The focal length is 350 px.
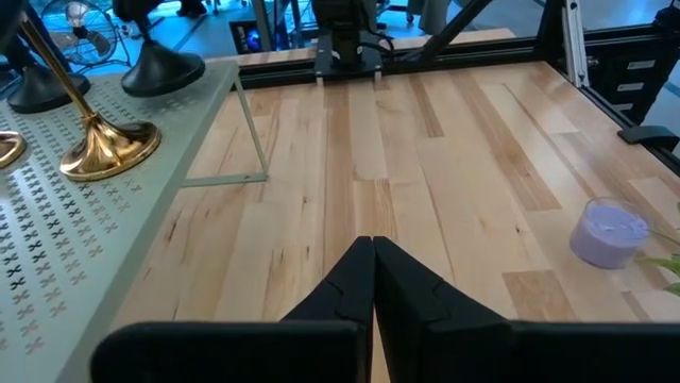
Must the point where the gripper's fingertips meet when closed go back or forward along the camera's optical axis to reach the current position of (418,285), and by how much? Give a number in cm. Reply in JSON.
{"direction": "back", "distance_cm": 3.8}

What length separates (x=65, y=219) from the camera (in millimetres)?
197

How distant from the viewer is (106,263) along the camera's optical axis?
168 mm

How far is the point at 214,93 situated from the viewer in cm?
30.4

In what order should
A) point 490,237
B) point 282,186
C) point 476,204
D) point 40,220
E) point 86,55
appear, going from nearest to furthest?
1. point 40,220
2. point 490,237
3. point 476,204
4. point 282,186
5. point 86,55

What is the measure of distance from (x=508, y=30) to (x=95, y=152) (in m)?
0.83

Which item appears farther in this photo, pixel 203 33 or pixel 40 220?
pixel 203 33

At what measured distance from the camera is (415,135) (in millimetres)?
495

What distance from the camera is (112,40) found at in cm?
338.4

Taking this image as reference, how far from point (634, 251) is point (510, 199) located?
0.12m

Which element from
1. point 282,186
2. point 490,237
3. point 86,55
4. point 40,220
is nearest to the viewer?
point 40,220

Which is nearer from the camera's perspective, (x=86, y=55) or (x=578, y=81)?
(x=578, y=81)

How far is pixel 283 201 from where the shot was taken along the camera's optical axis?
16.50 inches

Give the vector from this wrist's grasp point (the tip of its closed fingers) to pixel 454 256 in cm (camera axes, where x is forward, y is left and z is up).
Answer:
(22.4, -9.8, -4.1)

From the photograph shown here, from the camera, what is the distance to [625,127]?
0.46 metres

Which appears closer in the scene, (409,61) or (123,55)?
(409,61)

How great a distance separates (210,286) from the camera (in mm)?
335

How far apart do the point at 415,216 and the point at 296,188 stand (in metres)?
0.15

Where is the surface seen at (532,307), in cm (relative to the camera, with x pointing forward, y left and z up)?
(28.7, -16.0, -9.5)

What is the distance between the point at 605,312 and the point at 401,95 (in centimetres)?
42.6

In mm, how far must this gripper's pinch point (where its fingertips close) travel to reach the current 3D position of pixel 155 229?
146

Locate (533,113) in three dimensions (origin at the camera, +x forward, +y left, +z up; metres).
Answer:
(0.507, -0.284, 0.122)

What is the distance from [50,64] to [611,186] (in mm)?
513

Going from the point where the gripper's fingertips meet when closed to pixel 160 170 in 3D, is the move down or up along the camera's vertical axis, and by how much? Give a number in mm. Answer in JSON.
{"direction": "up", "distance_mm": 35}

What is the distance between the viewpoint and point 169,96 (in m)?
0.31

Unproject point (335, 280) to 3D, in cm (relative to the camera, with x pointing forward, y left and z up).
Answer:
(7.4, 0.2, -1.8)

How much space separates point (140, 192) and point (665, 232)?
0.45 meters
